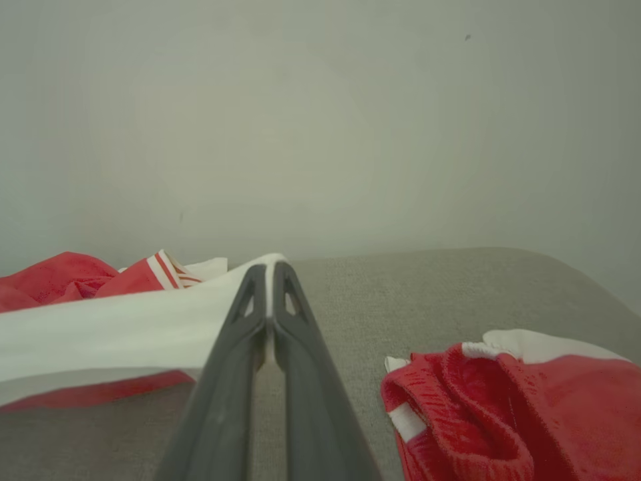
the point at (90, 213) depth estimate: 441 millimeters.
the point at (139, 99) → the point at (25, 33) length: 138 millimeters.
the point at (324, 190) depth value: 461 millimeters.
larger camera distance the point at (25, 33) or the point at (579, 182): The point at (579, 182).
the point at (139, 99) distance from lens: 373 millimeters.
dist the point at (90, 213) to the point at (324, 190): 341 millimeters.
